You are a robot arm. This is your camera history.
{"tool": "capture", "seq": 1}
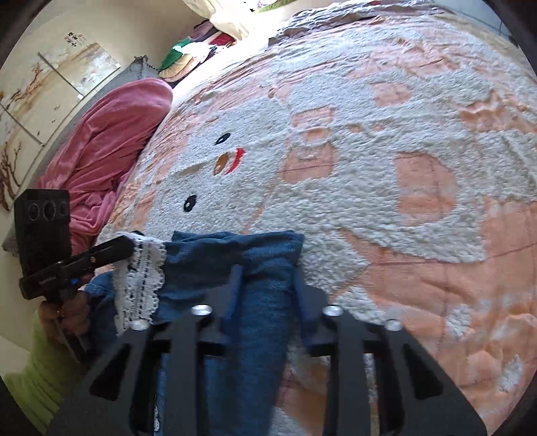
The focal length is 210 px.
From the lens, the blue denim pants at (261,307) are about eleven centimetres away.
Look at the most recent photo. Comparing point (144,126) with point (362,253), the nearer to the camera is point (362,253).
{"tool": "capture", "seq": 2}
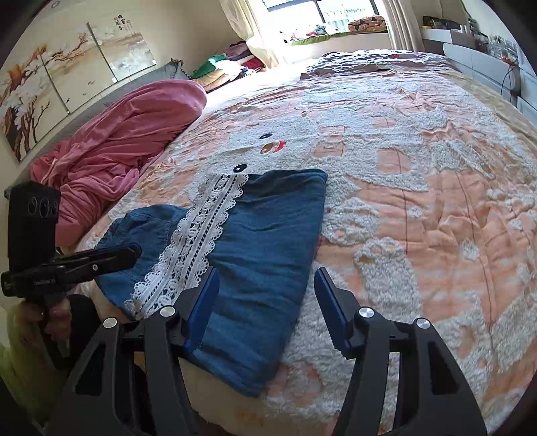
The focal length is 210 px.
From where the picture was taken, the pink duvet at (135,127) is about sixty-seven centimetres away.
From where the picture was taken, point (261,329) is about thirteen centimetres away.
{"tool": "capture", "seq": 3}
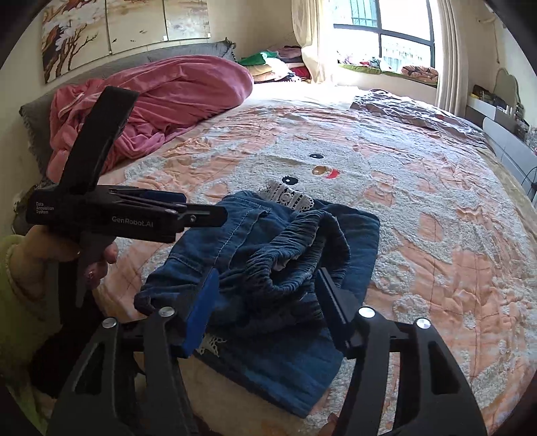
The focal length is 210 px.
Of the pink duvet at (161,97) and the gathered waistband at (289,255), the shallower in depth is the gathered waistband.
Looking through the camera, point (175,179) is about forty centimetres away.
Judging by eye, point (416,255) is twenty centimetres from the camera.
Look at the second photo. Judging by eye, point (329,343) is twelve centimetres from the camera.
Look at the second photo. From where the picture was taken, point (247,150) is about thirty-eight centimetres away.
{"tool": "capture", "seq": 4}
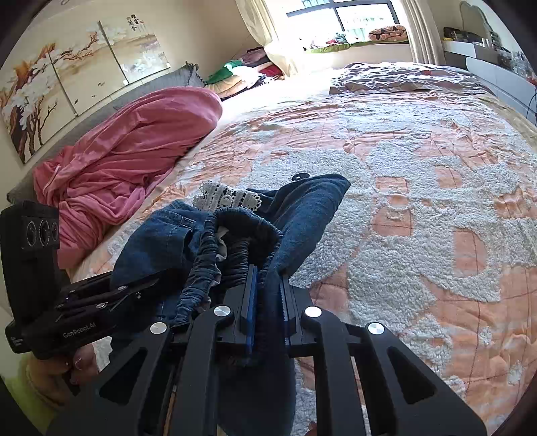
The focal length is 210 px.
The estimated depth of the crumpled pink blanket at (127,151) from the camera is sixty centimetres.
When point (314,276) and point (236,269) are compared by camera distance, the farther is point (314,276).
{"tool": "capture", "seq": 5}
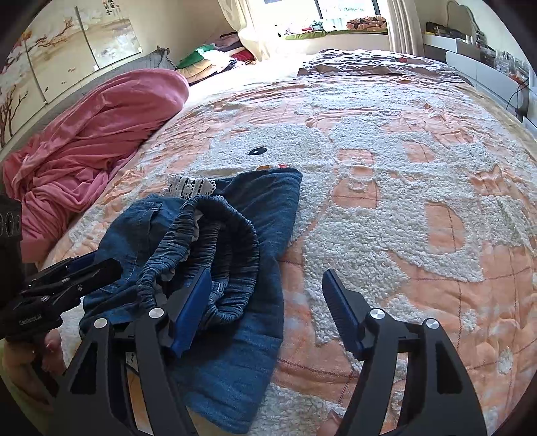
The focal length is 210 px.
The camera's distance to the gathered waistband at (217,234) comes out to fifteen centimetres.
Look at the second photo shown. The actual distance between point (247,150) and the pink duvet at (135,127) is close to sixty-five centimetres.
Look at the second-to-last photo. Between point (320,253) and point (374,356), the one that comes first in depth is point (374,356).
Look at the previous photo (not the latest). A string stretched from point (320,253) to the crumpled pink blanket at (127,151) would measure seventy-four centimetres.
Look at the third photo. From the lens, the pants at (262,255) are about fifteen centimetres away.
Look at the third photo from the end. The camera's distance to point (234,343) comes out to fourteen centimetres.
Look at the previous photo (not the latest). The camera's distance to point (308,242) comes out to twelve centimetres.
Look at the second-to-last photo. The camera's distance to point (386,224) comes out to twenty centimetres.
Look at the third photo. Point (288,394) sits ten centimetres from the camera.
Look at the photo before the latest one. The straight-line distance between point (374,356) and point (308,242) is eight centimetres.
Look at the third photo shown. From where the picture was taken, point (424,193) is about twenty-eight centimetres away.
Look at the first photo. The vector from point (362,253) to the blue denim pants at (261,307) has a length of seven centimetres.
